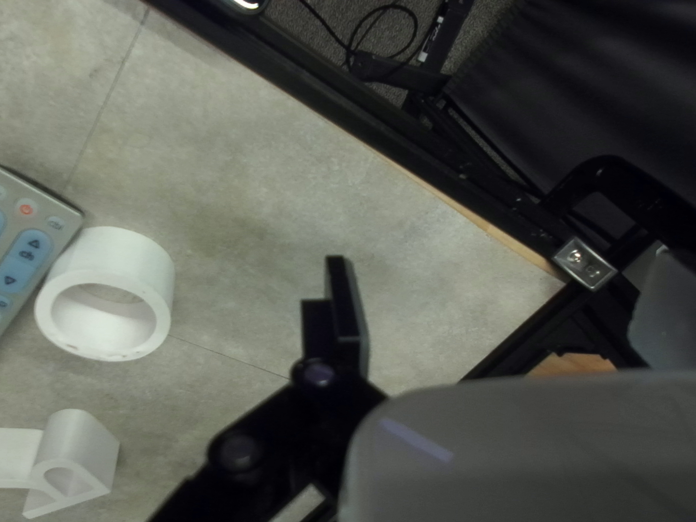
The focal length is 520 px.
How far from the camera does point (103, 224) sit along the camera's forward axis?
0.884ft

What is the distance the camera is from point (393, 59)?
1263 mm

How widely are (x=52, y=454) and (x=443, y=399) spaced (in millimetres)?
333

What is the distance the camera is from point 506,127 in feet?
3.408

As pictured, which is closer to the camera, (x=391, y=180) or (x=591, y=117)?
(x=391, y=180)

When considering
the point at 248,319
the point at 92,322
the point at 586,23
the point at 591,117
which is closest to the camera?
the point at 92,322

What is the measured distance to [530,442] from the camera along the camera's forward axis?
0.242 feet

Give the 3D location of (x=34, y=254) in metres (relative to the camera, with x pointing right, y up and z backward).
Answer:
(-0.156, 0.003, -0.249)

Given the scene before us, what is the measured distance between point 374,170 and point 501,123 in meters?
0.856

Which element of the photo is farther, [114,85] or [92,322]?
[92,322]

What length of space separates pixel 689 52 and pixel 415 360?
648 mm

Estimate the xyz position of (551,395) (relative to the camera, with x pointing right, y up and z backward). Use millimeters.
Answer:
(31, -20, -82)

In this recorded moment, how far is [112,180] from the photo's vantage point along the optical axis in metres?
0.257

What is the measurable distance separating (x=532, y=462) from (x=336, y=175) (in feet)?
0.732

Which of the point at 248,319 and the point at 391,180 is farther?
the point at 248,319

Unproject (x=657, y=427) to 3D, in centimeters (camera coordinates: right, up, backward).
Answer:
(4.3, -2.3, -7.7)

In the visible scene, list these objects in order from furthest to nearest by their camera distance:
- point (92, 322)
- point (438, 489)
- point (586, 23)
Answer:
point (586, 23)
point (92, 322)
point (438, 489)

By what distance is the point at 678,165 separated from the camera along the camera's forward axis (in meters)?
0.701

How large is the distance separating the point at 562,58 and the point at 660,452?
40.29 inches

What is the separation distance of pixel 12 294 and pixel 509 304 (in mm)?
300

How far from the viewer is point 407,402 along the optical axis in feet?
0.265

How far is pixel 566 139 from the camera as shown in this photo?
88.7 cm

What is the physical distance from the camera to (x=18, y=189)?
23.1 cm
